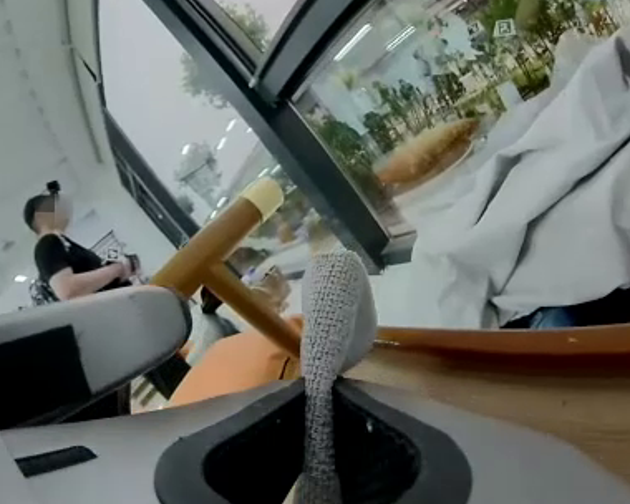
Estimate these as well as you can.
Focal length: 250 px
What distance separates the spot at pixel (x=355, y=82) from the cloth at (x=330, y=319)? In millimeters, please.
644 millimeters

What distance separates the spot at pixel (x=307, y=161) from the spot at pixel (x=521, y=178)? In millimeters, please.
531 millimeters

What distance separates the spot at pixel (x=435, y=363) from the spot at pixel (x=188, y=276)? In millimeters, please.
156 millimeters

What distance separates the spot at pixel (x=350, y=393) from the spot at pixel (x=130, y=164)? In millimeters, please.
2360 millimeters

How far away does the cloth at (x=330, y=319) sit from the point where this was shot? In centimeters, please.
10.3 centimeters

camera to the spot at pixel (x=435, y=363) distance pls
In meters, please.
0.121 meters

